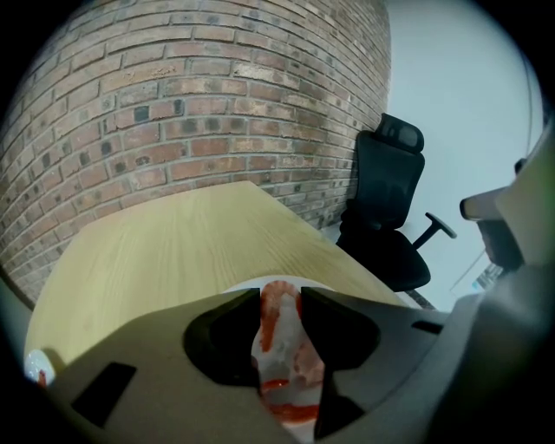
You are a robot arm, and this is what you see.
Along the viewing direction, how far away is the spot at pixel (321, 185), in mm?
669 mm
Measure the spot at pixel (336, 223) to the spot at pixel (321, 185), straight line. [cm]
44.8 cm
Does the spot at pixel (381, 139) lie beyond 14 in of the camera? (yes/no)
Yes
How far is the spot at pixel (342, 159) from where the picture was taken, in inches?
25.6 in
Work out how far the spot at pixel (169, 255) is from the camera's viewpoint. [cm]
14.8 cm
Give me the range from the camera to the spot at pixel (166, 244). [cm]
16.3 cm
